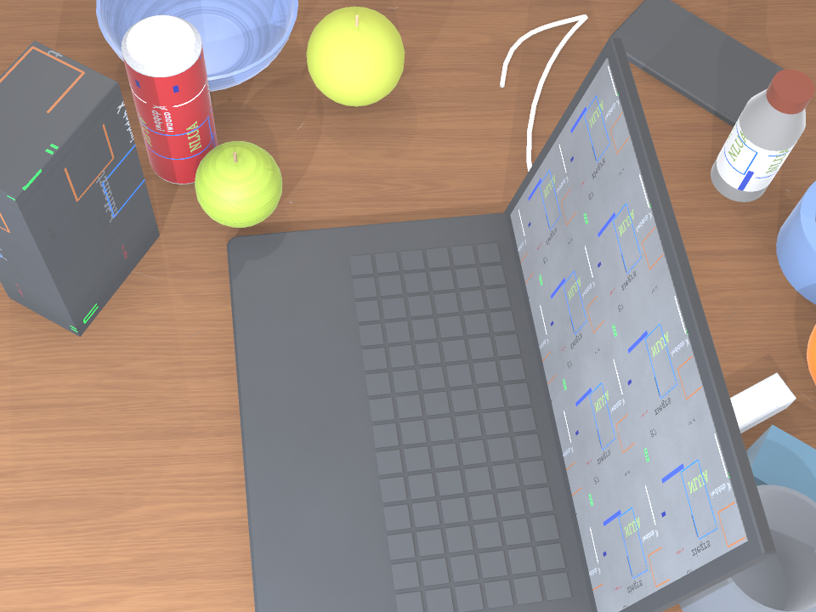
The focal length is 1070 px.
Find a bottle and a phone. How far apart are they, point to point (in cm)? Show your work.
Bottle: at (762, 137), depth ≈ 77.6 cm
Phone: at (694, 58), depth ≈ 90.1 cm
Gap across the image ≈ 8.7 cm
Depth gap = 90.1 − 77.6 = 12.5 cm
Distance = √(gap across the image² + depth gap²) = √(8.7² + 12.5²) = 15.2 cm
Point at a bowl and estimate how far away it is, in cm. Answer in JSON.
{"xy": [218, 28], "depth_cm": 88.8}
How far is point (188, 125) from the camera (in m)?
0.755
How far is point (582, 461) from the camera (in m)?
0.688
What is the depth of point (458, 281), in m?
0.781
